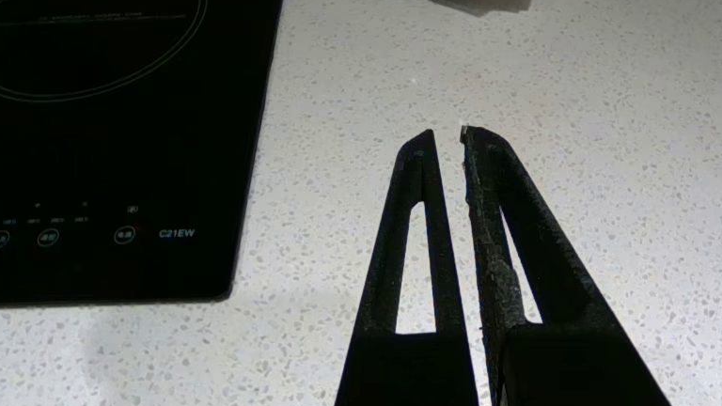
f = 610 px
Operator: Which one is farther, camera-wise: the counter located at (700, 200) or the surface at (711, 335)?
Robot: the counter located at (700, 200)
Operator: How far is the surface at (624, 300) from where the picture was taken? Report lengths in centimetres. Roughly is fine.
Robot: 33 centimetres
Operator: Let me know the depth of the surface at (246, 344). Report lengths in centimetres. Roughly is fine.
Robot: 34 centimetres
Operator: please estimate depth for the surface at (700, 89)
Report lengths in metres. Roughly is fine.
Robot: 0.41 metres
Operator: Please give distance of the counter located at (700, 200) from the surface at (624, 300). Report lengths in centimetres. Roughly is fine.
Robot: 9 centimetres
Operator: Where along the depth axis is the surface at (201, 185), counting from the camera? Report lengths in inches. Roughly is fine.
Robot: 16 inches
